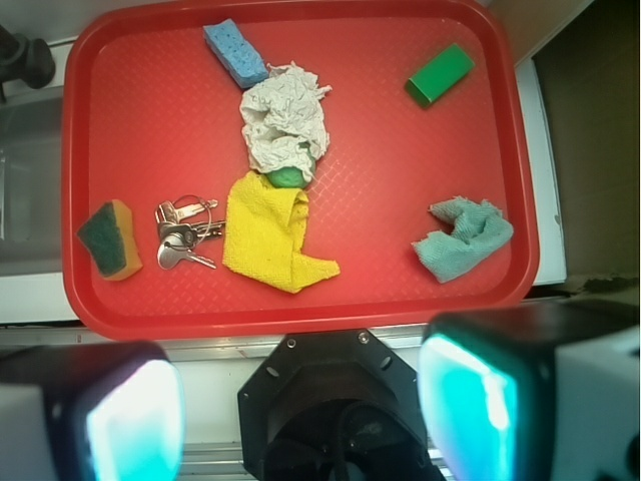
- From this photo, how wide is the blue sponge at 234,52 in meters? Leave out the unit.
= 0.030
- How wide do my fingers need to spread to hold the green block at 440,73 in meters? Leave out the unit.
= 0.030
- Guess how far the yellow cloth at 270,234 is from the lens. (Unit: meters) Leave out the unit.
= 0.275
